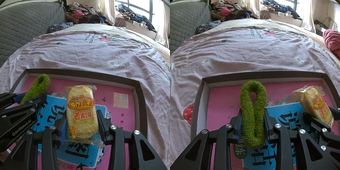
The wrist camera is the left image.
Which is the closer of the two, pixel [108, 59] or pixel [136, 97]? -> pixel [136, 97]
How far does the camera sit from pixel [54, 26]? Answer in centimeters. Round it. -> ~75 cm
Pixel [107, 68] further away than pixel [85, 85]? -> yep
